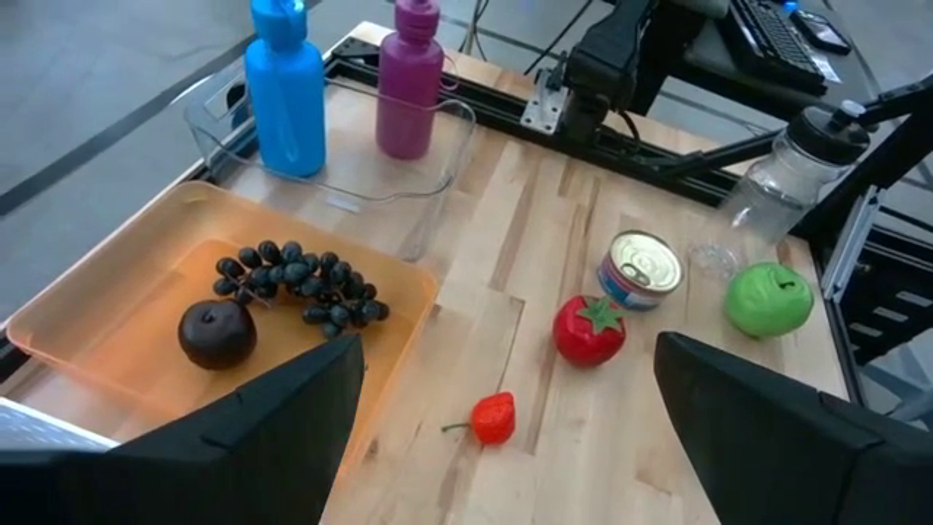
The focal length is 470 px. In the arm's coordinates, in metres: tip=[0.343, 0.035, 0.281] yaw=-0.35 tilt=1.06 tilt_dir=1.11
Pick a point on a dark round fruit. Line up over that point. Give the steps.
Dark round fruit: pixel (215, 327)
Where the gripper would land: below the picture
Offset right in the picture: about -0.164 m
Offset up in the picture: about 0.140 m
Picture right, in the arm's axes = (cos(yaw), sin(yaw)) = (cos(-0.35), sin(-0.35)) = (0.939, -0.343)
Picture up, in the arm's axes = (-sin(yaw), cos(yaw)) = (0.343, 0.939)
Move = offset right * picture right + offset up * picture up = -0.164 * (0.939, -0.343) + 0.140 * (0.343, 0.939) = (-0.106, 0.188) m
Target = tip + move = (0.343, 0.035) + (-0.106, 0.188) = (0.237, 0.223) m
Length of the move = sqrt((-0.106)^2 + 0.188^2) = 0.216 m
Lined up already (within 0.02 m)? 0.216 >= 0.02, so no
